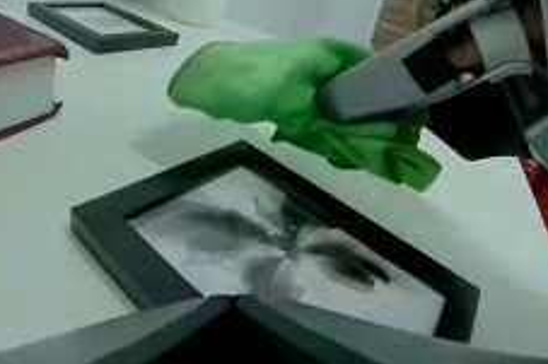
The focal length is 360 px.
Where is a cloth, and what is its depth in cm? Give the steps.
Location: (283, 95)
Endpoints: (297, 144), (338, 39)
Size in the image = √((338 - 297)² + (144 - 39)²) = 113 px
True size ≈ 6.3 cm
Depth = focal length × true size / size in the image = 360 × 6.3 / 113 = 20.1 cm
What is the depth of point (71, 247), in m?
0.137
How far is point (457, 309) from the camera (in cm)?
13.6
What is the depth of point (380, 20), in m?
1.693
